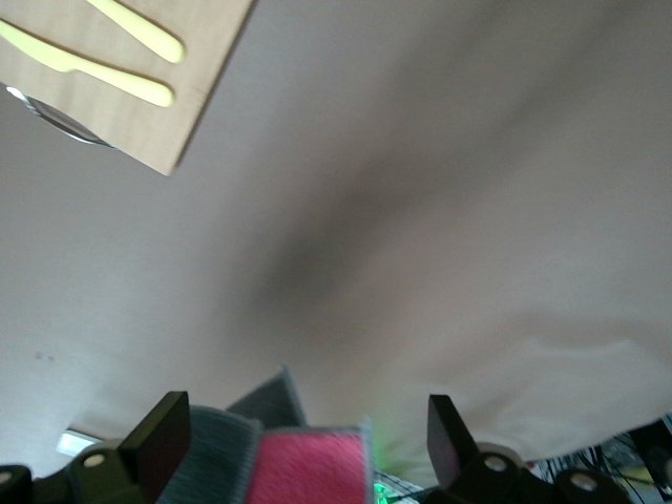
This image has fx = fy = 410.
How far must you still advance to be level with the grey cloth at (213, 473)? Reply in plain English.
Close to 1.4 centimetres.
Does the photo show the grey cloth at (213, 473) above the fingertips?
No.
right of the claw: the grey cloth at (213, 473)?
no
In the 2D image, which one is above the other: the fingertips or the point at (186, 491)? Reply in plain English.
The fingertips appear above the point at (186, 491) in the 2D image.
